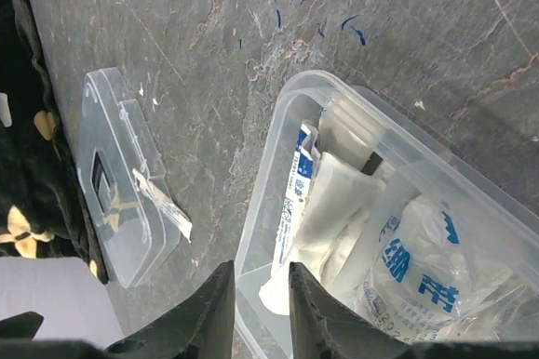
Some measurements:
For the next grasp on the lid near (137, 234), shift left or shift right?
left
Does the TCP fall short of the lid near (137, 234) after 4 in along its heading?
yes
